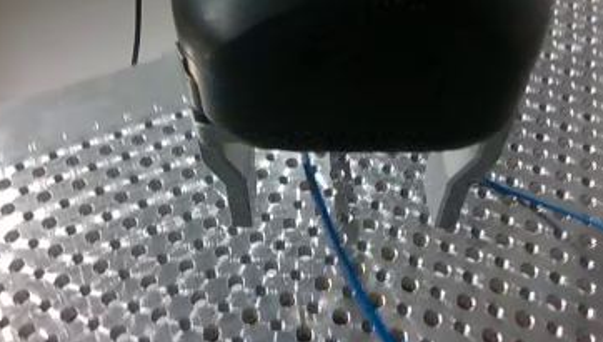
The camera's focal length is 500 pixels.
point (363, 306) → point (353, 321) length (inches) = 0.4
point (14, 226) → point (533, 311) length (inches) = 11.0
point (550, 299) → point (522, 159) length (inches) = 3.6
